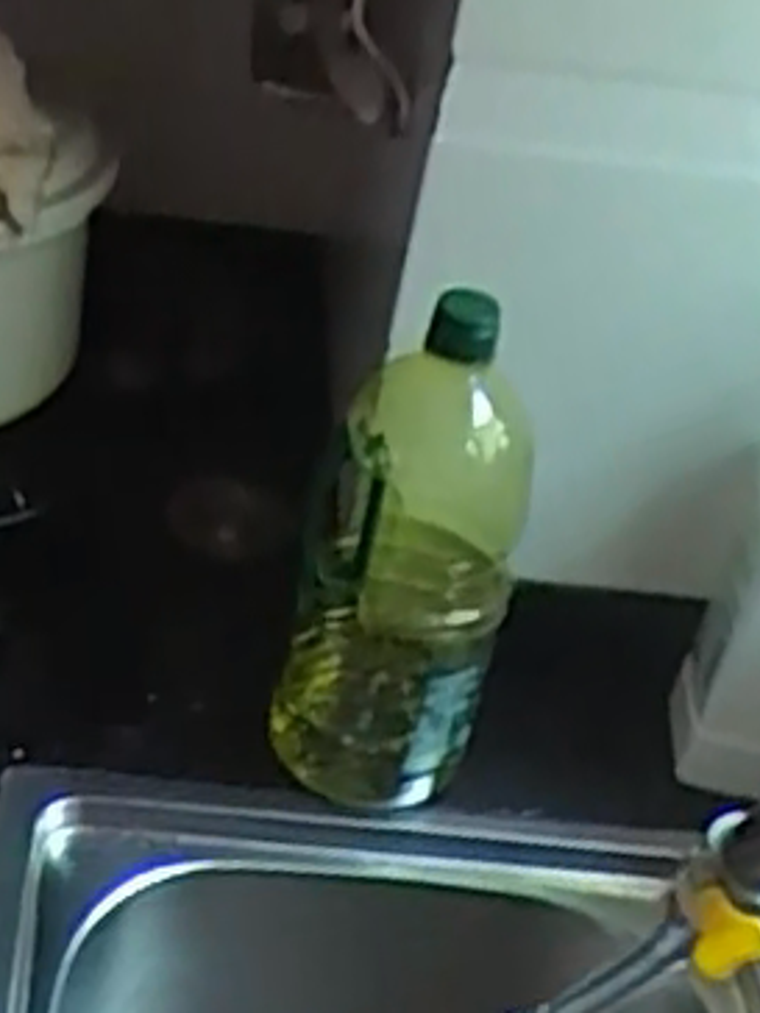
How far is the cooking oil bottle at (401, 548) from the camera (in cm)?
88.8
